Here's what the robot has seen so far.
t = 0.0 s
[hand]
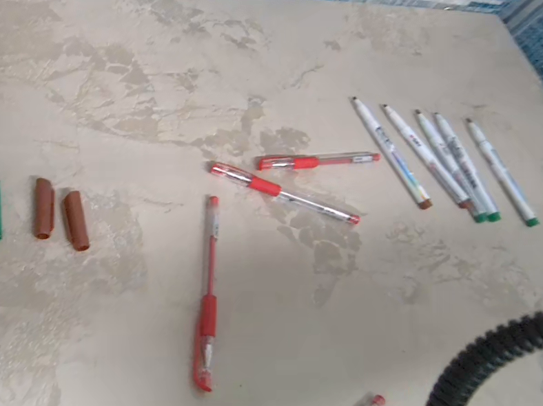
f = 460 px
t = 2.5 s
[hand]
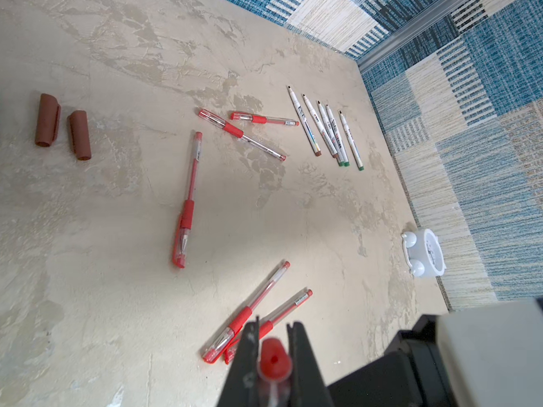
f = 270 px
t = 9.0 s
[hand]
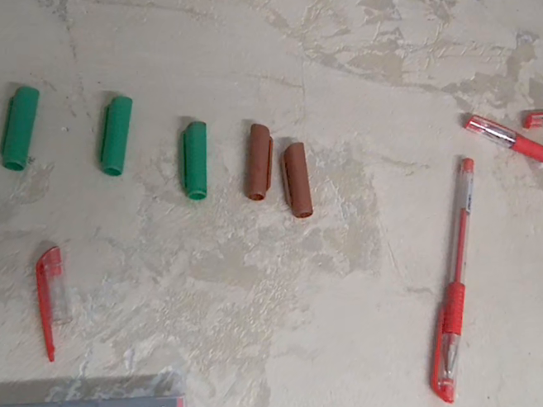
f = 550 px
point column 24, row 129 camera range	29.7 centimetres
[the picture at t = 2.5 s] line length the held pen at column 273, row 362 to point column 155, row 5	42.3 centimetres
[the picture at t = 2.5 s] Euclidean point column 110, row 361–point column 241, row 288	13.3 centimetres
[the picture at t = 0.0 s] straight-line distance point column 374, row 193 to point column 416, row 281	8.7 centimetres
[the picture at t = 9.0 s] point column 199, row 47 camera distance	35.3 centimetres
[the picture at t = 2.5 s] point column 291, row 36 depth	56.7 centimetres
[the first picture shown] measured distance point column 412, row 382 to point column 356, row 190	17.2 centimetres
